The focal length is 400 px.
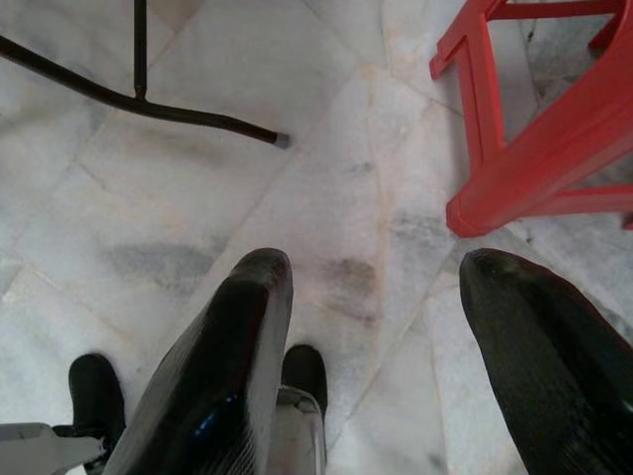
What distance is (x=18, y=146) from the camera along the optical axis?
0.734 meters

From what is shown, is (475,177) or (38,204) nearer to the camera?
(475,177)

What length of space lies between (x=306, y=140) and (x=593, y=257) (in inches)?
20.77

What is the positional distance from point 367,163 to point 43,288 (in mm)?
592

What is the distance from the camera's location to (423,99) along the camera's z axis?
722mm

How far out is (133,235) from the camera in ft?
2.267

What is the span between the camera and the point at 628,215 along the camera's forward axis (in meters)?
0.679

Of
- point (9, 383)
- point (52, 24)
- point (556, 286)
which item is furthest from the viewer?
point (52, 24)

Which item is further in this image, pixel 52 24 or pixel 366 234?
pixel 52 24

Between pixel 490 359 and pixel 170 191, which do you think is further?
pixel 170 191

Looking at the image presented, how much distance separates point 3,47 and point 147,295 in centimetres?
38.6

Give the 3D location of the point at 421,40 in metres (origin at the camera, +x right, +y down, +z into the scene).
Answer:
(0.196, -0.368, 0.742)

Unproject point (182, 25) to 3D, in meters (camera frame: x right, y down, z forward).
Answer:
(-0.259, -0.410, 0.768)

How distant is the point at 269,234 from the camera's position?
68.5cm

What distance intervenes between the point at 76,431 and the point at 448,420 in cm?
53.5

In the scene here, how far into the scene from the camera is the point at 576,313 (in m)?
0.066

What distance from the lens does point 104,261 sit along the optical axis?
682 millimetres

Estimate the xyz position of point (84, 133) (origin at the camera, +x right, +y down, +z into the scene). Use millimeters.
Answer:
(-428, -191, 734)

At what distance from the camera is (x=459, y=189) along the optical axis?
689 millimetres

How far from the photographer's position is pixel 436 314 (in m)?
0.652

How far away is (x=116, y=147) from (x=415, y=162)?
53.8 centimetres

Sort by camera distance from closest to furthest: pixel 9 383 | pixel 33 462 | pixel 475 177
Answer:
pixel 33 462, pixel 475 177, pixel 9 383

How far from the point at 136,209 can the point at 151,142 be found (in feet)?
0.413
